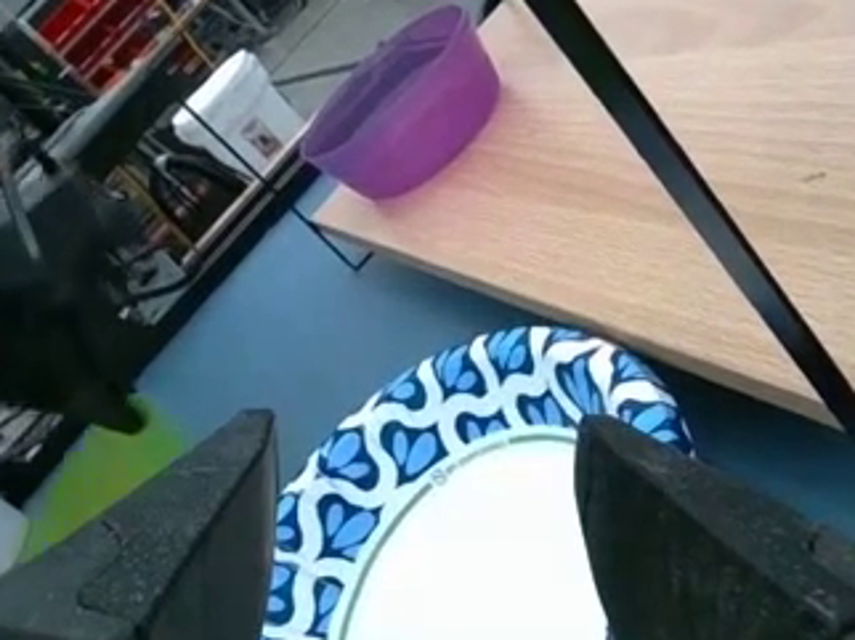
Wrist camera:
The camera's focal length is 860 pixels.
How much jaw opening does the purple bowl at (412,102) require? Measure in centimetres. No need to be exact. 11 cm.
What is the depth value of the purple bowl at (412,102)? Measure in centimetres. No need to be exact. 45 cm.
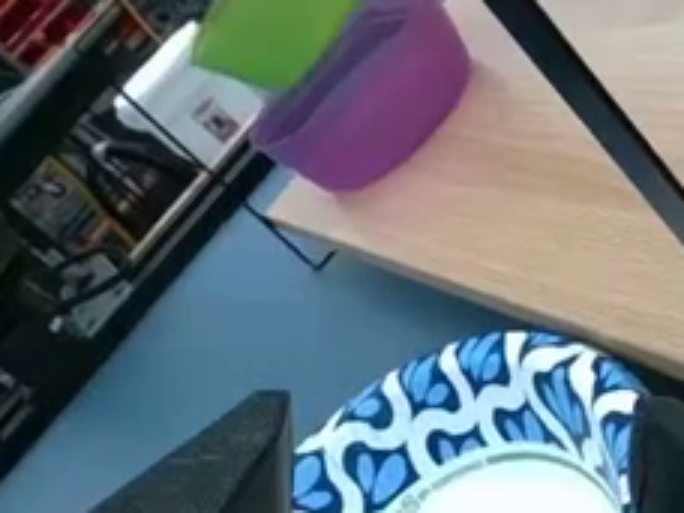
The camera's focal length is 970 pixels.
What is the depth value of the purple bowl at (373,100)? Measure in centimetres. No need to be exact. 45 cm.
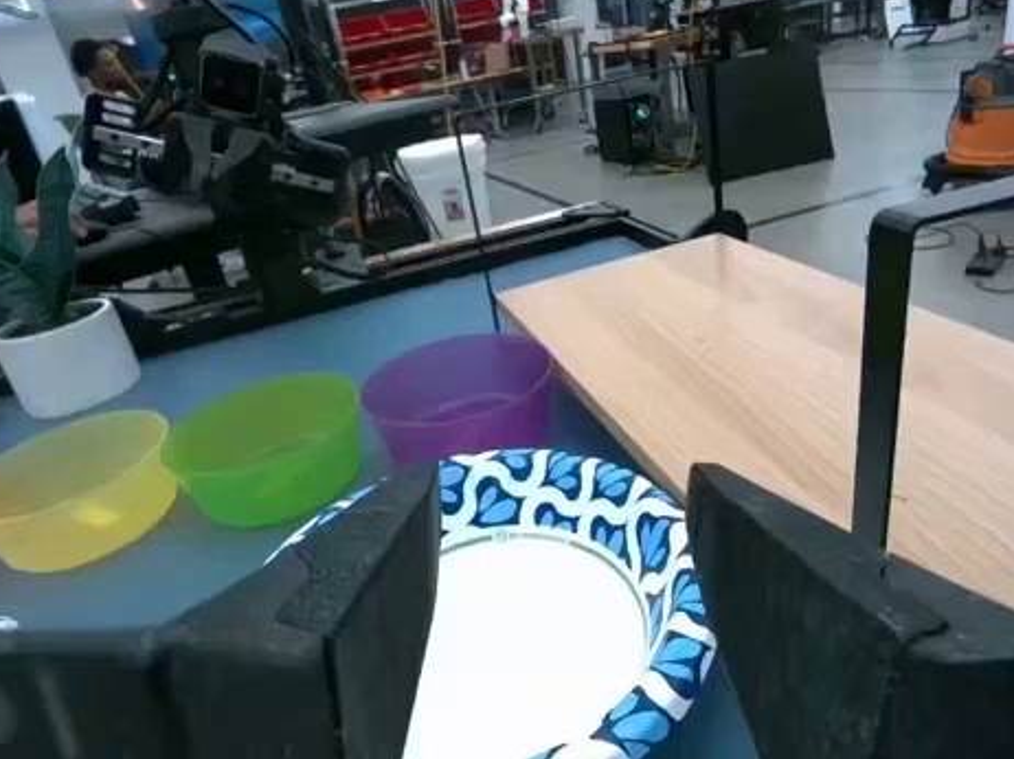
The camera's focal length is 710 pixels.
What is the depth value of the green bowl at (251,474)? Measure in centimetres. No need to be exact. 39 cm.
